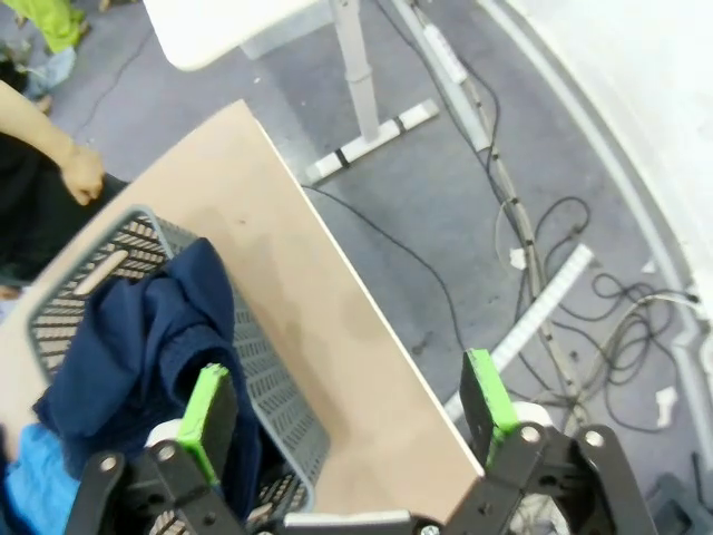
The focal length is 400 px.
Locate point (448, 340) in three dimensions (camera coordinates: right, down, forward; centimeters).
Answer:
(29.4, 19.8, 126.1)

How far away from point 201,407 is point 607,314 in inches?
55.37

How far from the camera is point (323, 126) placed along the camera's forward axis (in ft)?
4.43

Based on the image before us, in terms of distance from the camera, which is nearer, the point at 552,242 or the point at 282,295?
the point at 282,295

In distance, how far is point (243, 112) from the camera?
0.45m

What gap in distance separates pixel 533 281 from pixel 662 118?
2.226ft

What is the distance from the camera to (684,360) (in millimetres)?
1127

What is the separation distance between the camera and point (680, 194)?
0.98 m

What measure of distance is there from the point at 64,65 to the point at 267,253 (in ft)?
6.98

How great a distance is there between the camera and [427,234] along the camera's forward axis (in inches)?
50.65

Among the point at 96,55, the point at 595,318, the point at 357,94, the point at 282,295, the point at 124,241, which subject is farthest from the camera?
the point at 96,55

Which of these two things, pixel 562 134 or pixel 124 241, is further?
pixel 562 134

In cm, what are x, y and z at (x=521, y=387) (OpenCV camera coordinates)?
(53.8, 35.4, 121.2)

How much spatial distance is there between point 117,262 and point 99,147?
1.51 m

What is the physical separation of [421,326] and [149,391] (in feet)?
3.52

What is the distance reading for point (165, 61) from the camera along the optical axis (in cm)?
146.5

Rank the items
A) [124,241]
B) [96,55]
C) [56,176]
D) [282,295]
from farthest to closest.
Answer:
[96,55] → [56,176] → [282,295] → [124,241]

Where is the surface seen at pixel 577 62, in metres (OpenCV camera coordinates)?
(0.761, -0.737, 1.111)

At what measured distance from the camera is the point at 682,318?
1.14 metres

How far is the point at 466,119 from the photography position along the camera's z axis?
4.220ft

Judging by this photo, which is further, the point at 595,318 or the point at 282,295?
the point at 595,318

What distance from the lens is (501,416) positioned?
0.10 metres

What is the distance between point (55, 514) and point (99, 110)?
1.72 m
